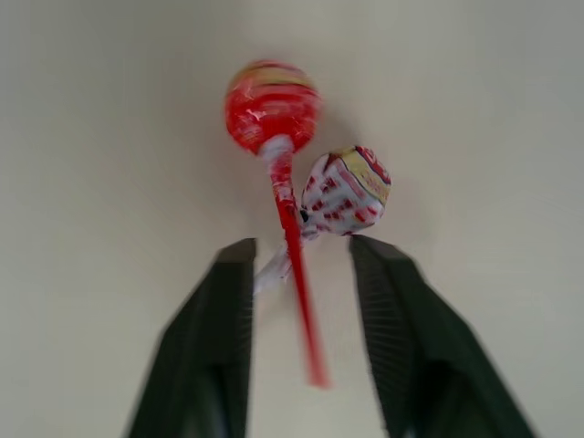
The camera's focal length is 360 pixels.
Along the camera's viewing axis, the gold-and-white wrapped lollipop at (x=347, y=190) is 9.8 centimeters out.
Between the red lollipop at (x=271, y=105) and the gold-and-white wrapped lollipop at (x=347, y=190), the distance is 3.0 centimeters.
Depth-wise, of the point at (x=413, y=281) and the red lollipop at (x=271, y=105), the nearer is the point at (x=413, y=281).
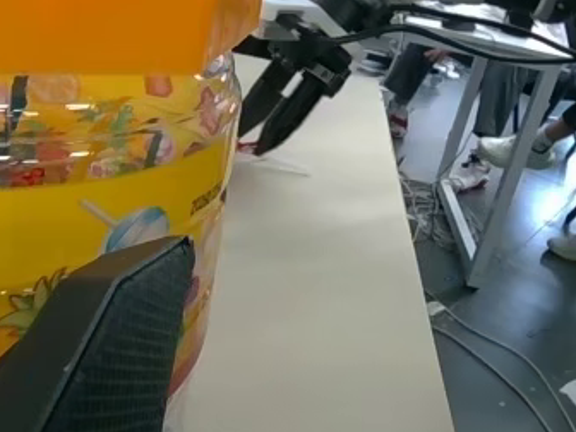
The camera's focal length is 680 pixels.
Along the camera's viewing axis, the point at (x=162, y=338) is 8.9 centimeters out.
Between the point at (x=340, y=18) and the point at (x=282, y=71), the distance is 6.0 centimeters.
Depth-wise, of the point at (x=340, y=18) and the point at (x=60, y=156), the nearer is the point at (x=60, y=156).
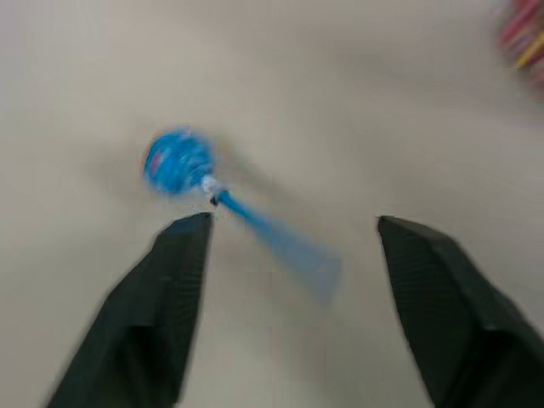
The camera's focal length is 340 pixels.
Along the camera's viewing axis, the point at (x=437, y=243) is 7.4 centimeters out.
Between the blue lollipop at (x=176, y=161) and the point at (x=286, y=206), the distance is 4.8 centimeters.
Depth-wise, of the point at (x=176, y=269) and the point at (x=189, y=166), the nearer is the point at (x=176, y=269).
